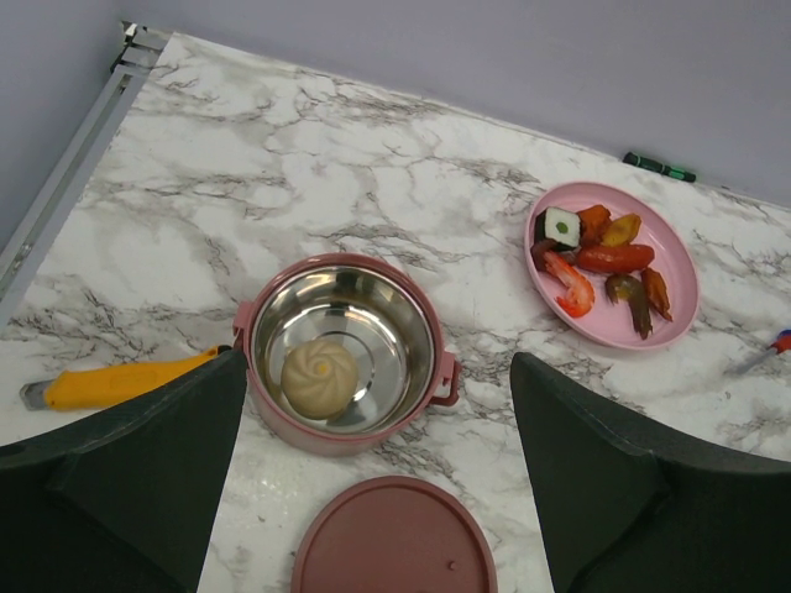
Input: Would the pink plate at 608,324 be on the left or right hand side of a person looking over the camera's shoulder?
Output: right
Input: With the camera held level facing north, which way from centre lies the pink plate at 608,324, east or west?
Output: east
